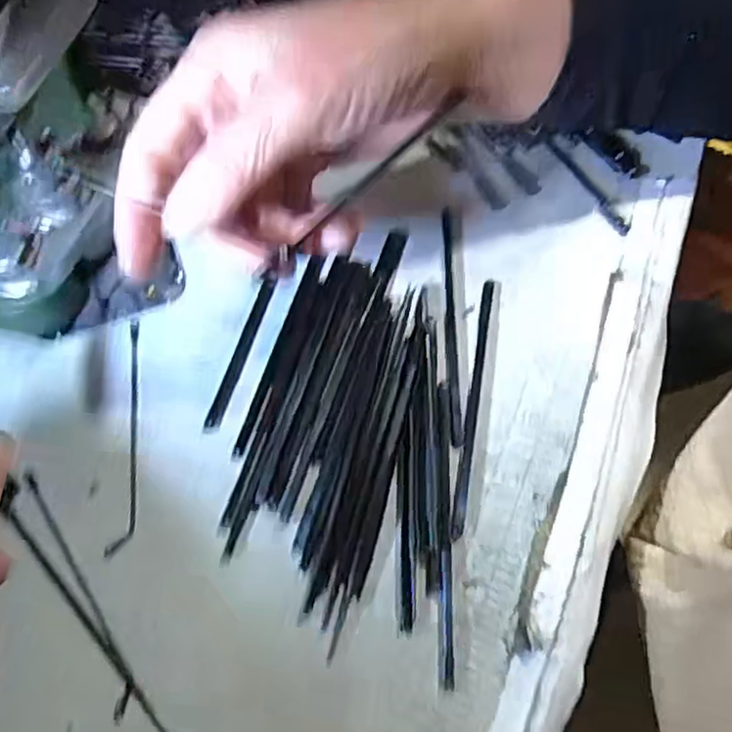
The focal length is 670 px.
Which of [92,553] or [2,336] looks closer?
[92,553]

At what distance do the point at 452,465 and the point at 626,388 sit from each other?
7.0 cm

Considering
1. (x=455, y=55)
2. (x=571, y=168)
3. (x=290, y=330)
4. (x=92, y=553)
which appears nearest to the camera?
(x=455, y=55)

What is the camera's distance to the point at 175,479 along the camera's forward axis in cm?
24.1

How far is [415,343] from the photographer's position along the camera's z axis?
25.8cm

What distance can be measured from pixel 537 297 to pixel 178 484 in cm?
15.4

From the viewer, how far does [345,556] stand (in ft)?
0.751

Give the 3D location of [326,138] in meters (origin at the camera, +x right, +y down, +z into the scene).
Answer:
(-0.012, -0.070, 0.199)

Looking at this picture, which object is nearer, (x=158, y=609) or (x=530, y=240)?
(x=158, y=609)

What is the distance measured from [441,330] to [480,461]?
0.052 m

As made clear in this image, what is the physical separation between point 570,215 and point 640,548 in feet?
0.440

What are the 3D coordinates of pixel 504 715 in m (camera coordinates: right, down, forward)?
(0.042, 0.106, 0.214)

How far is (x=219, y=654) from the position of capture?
0.221m

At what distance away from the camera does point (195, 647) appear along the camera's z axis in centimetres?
22.2

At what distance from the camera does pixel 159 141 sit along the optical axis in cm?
20.9

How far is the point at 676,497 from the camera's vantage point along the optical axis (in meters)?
0.241

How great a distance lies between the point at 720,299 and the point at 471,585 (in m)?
0.563

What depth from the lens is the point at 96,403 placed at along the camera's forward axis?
0.828 feet

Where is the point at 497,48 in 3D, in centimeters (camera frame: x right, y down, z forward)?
(4.4, -10.7, 21.7)

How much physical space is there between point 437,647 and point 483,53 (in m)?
0.194

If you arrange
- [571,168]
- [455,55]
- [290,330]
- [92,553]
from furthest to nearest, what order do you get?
[571,168]
[290,330]
[92,553]
[455,55]

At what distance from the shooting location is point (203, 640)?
0.222 metres
